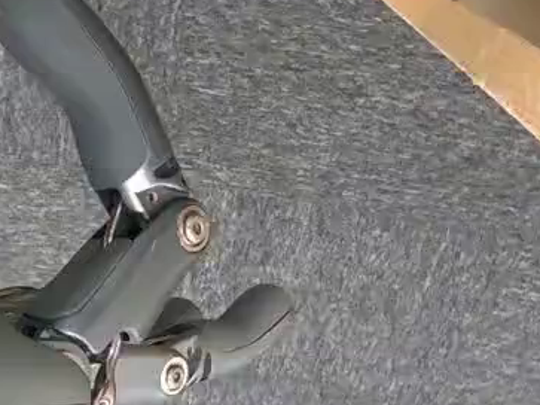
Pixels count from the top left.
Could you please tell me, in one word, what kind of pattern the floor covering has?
Speckled
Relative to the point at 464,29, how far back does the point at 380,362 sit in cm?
80.3 cm
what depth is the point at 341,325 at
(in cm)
97.7 cm
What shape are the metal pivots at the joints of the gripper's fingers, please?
The metal pivots are round.
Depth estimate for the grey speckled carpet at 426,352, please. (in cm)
100.5 cm
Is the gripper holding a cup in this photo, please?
No, there is no cup in the gripper.
